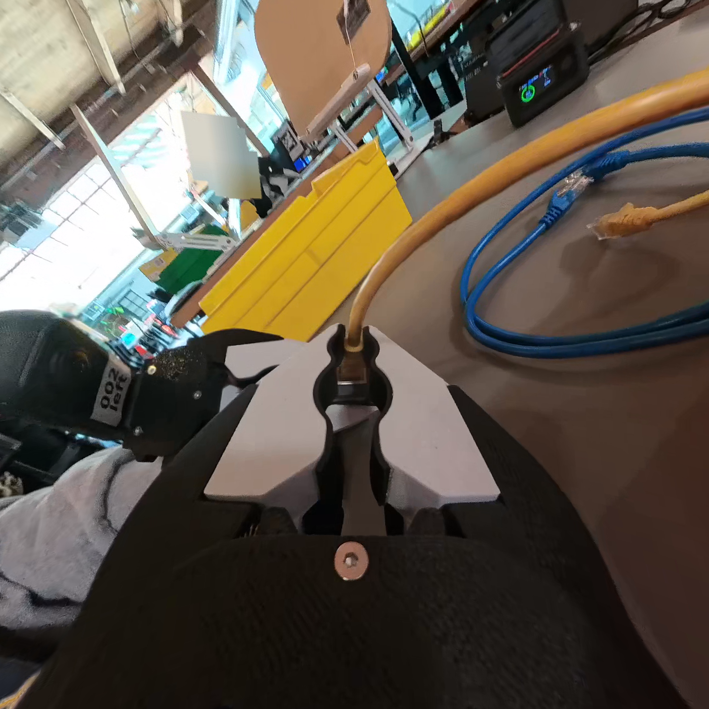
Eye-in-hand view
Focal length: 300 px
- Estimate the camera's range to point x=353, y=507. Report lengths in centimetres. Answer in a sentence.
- Along the camera's viewing axis, point x=353, y=507 is 17 centimetres out.
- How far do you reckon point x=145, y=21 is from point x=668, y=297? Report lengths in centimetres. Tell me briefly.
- Straight-line distance, point x=145, y=21 to point x=668, y=297: 726 centimetres.
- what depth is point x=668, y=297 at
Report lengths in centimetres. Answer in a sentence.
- From where the picture was taken, point x=668, y=297 is about 13 centimetres away.
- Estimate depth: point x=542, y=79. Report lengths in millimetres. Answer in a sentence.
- Point x=542, y=79 lies at roughly 318 millimetres from the camera.
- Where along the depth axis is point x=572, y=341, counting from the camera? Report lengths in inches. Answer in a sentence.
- Point x=572, y=341 has a depth from the camera of 6 inches.
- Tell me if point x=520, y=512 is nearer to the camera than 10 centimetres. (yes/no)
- Yes
